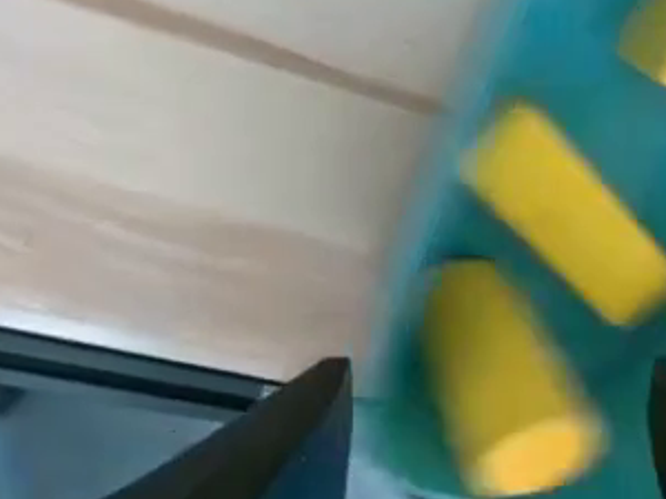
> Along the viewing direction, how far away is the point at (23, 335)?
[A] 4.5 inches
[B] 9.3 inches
[B] 9.3 inches
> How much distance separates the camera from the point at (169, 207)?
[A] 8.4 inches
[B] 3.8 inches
[A] 8.4 inches
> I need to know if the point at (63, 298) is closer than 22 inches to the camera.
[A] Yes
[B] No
[A] Yes
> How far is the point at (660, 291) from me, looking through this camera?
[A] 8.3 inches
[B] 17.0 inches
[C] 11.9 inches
[A] 8.3 inches
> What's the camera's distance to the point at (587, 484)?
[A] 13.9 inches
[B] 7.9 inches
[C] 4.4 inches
[B] 7.9 inches
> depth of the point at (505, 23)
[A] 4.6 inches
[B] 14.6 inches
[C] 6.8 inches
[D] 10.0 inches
[C] 6.8 inches
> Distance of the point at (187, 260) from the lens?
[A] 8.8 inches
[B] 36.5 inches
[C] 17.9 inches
[A] 8.8 inches
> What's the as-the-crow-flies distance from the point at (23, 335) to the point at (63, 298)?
0.8 inches
